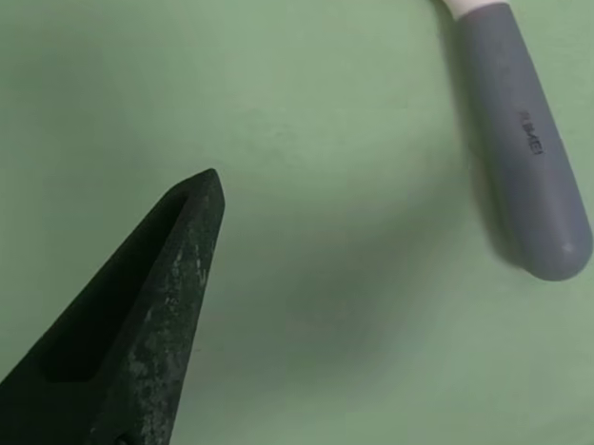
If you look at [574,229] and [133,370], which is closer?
[133,370]

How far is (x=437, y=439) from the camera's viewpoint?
19.7 cm

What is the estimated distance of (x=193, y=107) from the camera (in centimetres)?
20.4

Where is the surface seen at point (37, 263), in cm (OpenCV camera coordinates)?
(-8.1, 1.3, 21.2)

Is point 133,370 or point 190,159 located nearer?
point 133,370

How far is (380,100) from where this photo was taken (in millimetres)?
196

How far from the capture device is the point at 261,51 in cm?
20.1

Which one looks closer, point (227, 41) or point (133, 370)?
point (133, 370)

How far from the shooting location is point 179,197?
114mm

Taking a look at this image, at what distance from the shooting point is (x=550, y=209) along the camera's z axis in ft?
0.554

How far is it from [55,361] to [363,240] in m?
0.126

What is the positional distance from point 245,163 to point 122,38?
56 mm

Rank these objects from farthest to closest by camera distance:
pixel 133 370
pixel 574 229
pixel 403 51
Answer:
pixel 403 51 > pixel 574 229 > pixel 133 370

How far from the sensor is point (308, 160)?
200 mm

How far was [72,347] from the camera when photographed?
8.6 cm

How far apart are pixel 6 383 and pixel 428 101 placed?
0.149 meters

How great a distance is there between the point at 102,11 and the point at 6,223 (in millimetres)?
74

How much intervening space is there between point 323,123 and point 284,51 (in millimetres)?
26

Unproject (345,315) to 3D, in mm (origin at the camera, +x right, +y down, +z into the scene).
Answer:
(16, 30, 200)

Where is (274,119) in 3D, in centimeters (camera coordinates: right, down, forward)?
(-0.6, -3.3, 20.1)

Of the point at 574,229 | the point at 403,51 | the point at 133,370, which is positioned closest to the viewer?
the point at 133,370

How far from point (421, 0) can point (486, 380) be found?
126mm

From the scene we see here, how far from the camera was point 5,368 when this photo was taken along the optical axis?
21.4 centimetres
